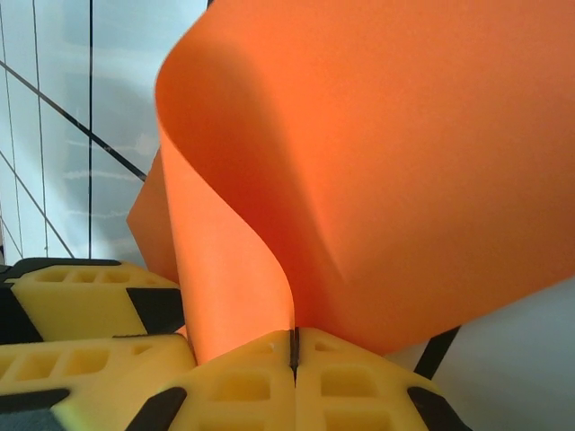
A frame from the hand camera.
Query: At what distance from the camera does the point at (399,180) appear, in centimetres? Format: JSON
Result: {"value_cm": 7.2}
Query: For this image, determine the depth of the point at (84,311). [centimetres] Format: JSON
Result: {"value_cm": 13.5}
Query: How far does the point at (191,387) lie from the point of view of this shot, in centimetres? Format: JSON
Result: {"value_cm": 6.4}
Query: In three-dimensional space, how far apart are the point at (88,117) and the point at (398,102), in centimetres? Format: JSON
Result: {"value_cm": 18.5}
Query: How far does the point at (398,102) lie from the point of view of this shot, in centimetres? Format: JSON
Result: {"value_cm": 6.9}
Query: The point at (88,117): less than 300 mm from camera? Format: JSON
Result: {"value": true}
